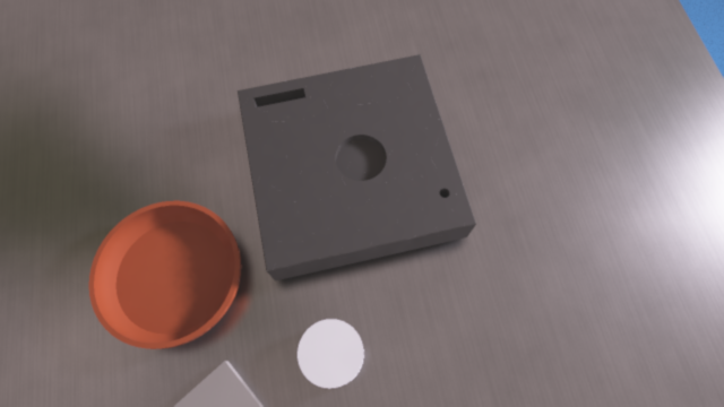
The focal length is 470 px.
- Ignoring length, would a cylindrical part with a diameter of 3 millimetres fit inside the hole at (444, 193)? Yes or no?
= yes
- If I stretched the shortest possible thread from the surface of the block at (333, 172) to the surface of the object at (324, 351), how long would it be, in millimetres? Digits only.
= 30
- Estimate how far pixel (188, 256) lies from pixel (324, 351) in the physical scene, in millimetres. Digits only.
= 97
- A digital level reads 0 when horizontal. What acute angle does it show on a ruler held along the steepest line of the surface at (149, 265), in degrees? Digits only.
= 0
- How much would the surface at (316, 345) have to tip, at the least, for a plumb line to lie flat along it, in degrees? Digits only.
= 90
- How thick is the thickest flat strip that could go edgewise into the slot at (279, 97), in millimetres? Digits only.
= 7
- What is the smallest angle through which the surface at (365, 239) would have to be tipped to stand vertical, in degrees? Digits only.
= 90
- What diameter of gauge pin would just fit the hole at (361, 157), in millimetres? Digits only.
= 29
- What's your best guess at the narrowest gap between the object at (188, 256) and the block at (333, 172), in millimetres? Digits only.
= 15
